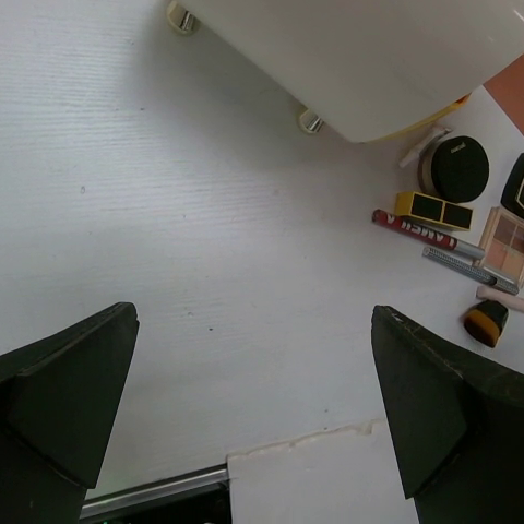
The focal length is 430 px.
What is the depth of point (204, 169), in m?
0.34
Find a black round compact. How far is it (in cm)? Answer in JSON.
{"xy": [453, 169], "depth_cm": 39.3}
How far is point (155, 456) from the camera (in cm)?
34.5
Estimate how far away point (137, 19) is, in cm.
31.6
